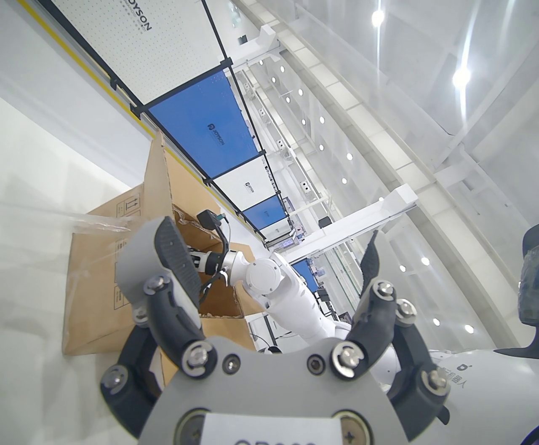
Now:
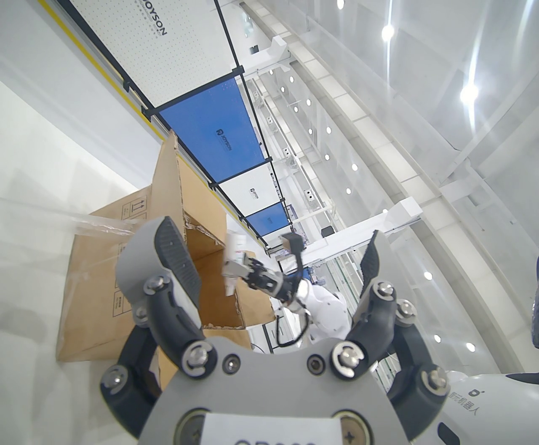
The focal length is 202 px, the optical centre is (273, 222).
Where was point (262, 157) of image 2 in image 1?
[255, 150]
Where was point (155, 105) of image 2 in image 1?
[143, 102]
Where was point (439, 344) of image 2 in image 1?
[438, 328]
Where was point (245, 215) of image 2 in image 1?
[241, 210]
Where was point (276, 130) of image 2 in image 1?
[269, 122]
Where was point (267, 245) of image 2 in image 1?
[265, 238]
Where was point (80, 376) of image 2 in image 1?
[86, 368]
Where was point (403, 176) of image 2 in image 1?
[398, 164]
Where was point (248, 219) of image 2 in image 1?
[245, 214]
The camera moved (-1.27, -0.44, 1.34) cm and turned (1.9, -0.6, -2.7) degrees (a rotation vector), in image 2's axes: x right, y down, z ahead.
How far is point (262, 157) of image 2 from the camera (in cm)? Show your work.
Same point in image 1: (255, 150)
Lens distortion: small
Corrected for the turn = (255, 150) rotated by (-1.9, 0.6, 2.7) degrees = (261, 157)
Disparity in x = 261 - 262 = -1 px, too small to triangulate
Depth: about 323.8 cm
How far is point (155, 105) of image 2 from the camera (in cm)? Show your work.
Same point in image 1: (143, 102)
Lens distortion: too large to triangulate
Depth: about 211.8 cm
